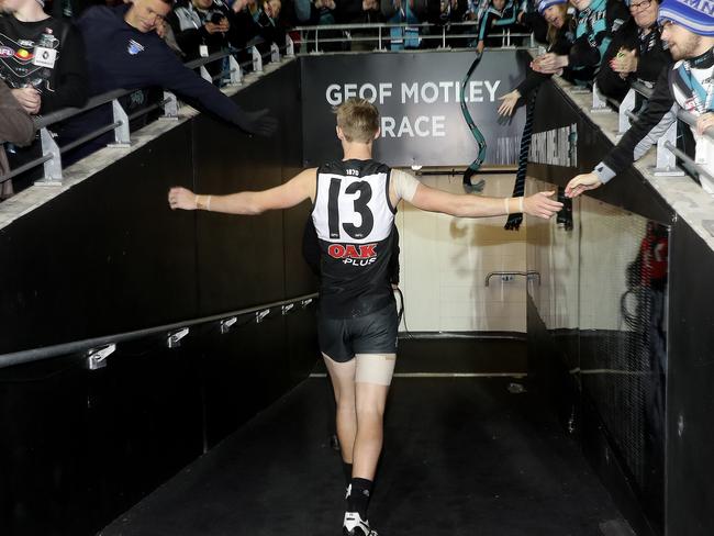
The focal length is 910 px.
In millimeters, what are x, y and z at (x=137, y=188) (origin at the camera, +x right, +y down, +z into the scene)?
(-1055, -383, 4371)

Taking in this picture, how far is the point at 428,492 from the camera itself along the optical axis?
4.52 m

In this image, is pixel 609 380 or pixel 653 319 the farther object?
pixel 609 380

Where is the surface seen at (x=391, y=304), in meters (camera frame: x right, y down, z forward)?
(0.15, 0.16, 4.00)

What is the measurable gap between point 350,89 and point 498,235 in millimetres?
4327

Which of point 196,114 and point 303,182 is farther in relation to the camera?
point 196,114

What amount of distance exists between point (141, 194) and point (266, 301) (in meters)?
2.64

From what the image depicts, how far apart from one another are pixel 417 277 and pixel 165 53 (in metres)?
8.20

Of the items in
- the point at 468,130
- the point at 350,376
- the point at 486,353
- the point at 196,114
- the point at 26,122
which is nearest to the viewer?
the point at 26,122

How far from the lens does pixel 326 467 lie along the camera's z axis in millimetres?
4984

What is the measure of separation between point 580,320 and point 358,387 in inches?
71.4

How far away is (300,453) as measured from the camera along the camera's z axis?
527cm

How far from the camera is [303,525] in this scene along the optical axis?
4.09m

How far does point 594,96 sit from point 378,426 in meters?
2.30

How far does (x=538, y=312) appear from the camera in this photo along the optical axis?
25.8 ft

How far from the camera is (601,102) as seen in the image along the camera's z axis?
4.98 metres

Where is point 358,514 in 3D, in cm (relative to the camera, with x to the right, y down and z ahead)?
(1, 101, 371)

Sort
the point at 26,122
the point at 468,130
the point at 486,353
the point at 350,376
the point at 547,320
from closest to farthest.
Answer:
the point at 26,122 < the point at 350,376 < the point at 547,320 < the point at 468,130 < the point at 486,353

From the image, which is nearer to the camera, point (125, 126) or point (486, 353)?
point (125, 126)

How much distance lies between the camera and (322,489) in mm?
4609

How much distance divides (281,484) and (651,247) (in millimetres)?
2277

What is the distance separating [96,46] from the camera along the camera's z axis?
4469 mm

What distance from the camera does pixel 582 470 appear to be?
4891 mm
